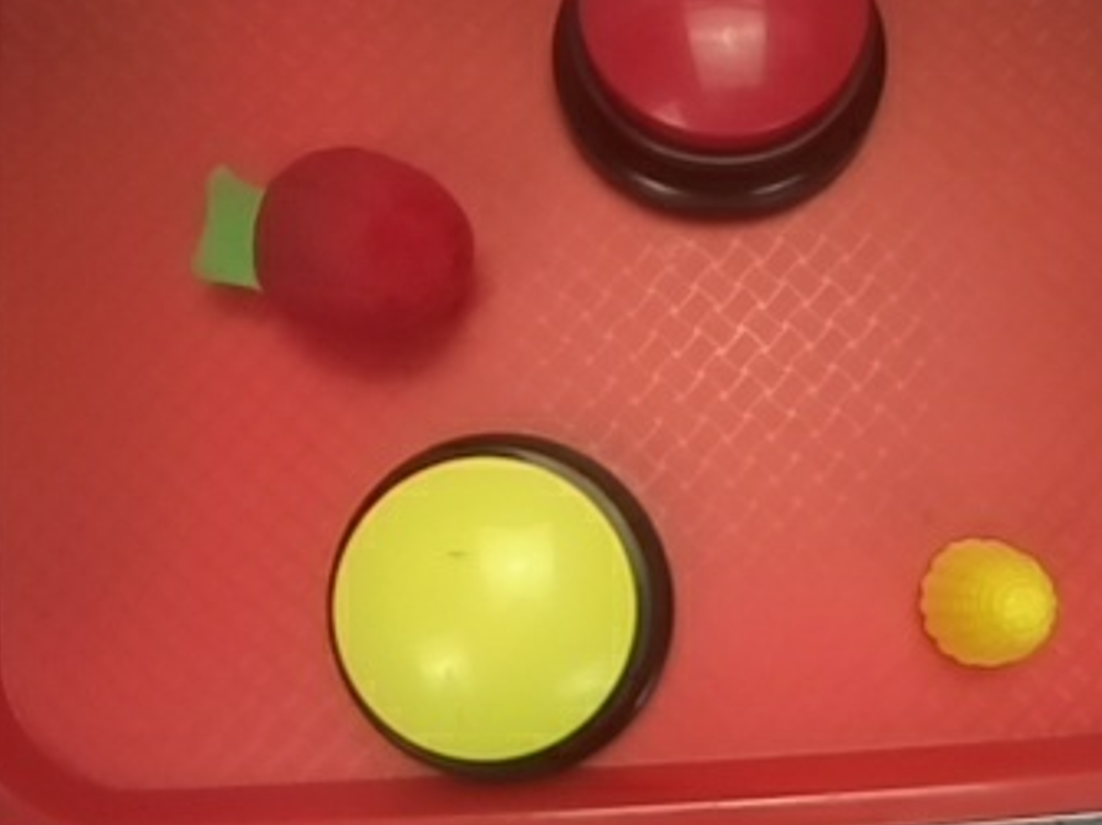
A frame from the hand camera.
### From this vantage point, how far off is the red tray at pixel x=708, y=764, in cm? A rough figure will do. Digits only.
27

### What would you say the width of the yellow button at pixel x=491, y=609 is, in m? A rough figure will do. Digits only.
0.07

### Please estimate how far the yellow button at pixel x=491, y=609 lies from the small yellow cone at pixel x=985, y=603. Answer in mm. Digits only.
111

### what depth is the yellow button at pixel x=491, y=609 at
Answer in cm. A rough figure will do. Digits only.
24

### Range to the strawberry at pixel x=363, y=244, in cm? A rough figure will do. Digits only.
23

